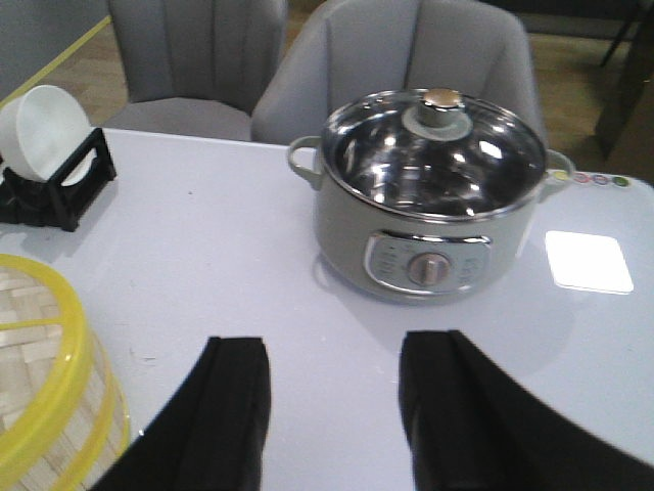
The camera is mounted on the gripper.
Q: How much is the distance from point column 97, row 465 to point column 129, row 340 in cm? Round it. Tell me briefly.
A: 15 cm or so.
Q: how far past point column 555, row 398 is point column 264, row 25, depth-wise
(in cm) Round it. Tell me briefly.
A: Approximately 70 cm.
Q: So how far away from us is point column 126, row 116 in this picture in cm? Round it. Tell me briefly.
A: Maybe 134 cm.
